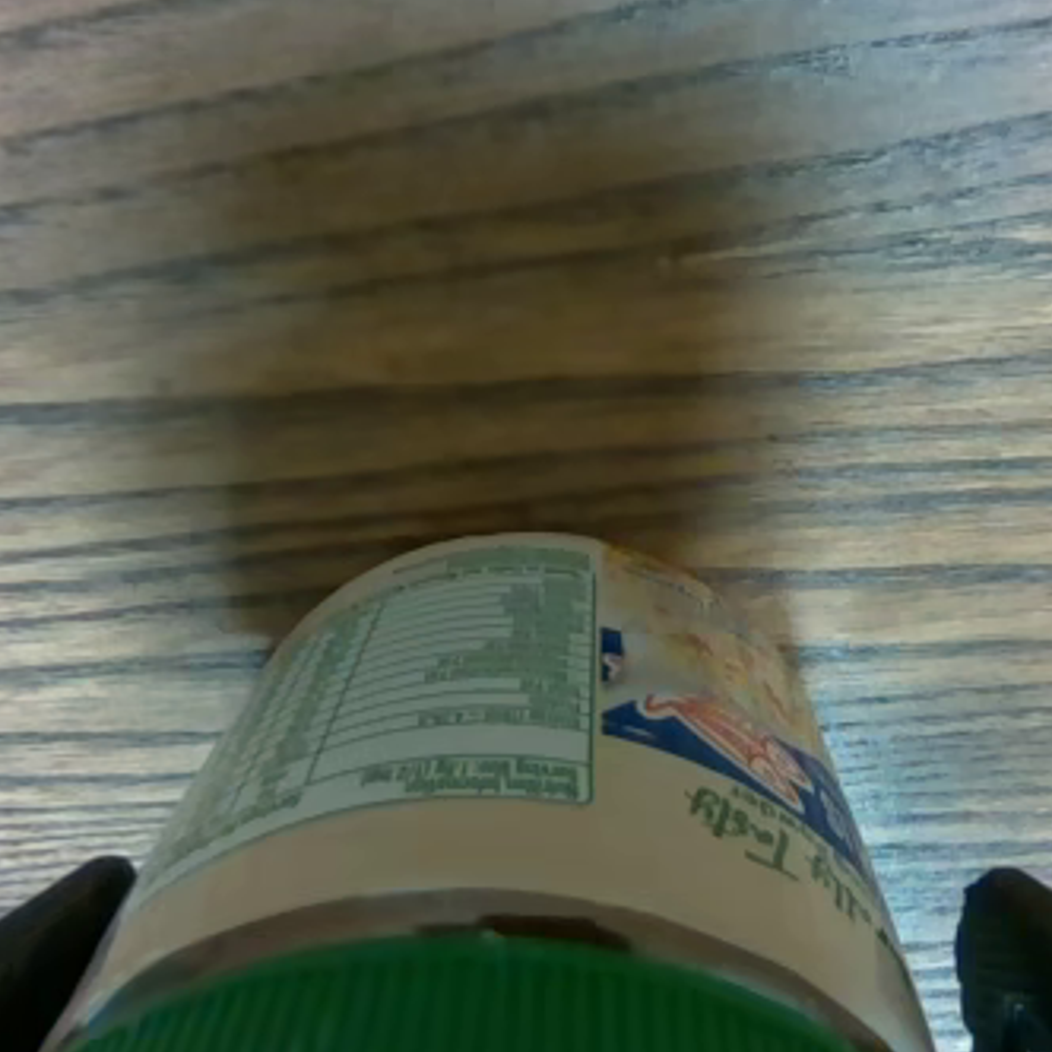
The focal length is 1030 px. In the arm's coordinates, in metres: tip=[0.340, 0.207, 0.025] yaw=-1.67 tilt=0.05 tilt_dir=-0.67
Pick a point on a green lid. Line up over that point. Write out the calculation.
Green lid: at (416, 1025)
Going straight down, the gripper lands at: (580, 736)
Gap right in the image ≈ -0.009 m
Gap up in the image ≈ 0.023 m, after correcting for the viewing angle (in raw pixels, the point is below the landing spot)
Image right, in the arm's axes = (cos(yaw), sin(yaw)) = (cos(-1.67), sin(-1.67)) = (-0.099, -0.995)
Image up, in the arm's axes = (-sin(yaw), cos(yaw)) = (0.995, -0.099)
Move = gap right · image right + gap up · image up = -0.009 · (-0.099, -0.995) + 0.023 · (0.995, -0.099) = (0.024, 0.007) m
New position = tip + move = (0.340, 0.207) + (0.024, 0.007) = (0.364, 0.214) m
Distance to move = √(0.024² + 0.007²) = 0.025 m
Lined up already (within 0.02 m)? 0.025 ≥ 0.02, so no
